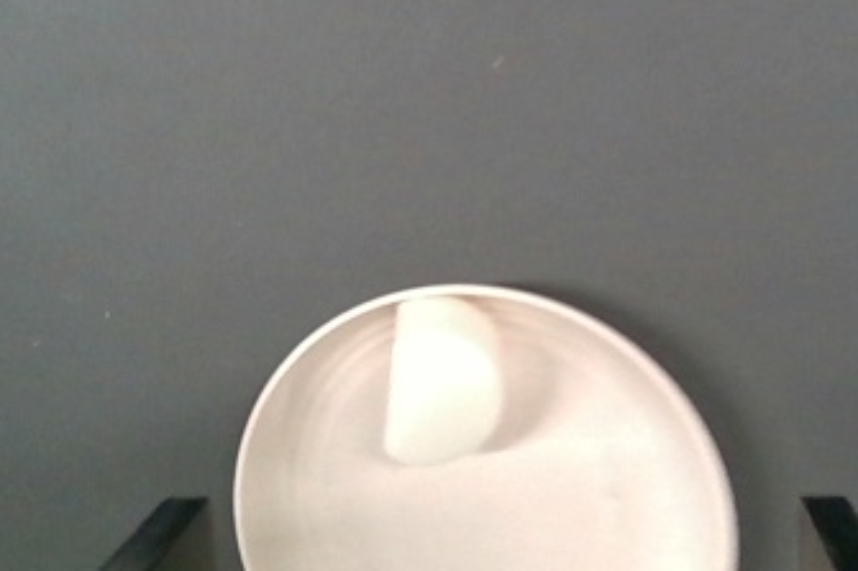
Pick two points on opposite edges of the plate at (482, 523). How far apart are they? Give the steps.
Actual size ≈ 20.1 cm
Edges: (236, 523), (736, 523)
Size in pixels = 736 - 236 = 500 px
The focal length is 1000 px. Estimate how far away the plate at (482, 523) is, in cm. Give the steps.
Depth = focal length × actual size / size in pixels = 1000 × 20.1 / 500 = 40.2 cm
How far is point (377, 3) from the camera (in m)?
0.383
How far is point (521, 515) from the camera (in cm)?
40.2
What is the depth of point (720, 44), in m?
0.368
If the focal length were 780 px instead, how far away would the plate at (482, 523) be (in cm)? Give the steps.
Depth = focal length × actual size / size in pixels = 780 × 20.1 / 500 = 31.4 cm
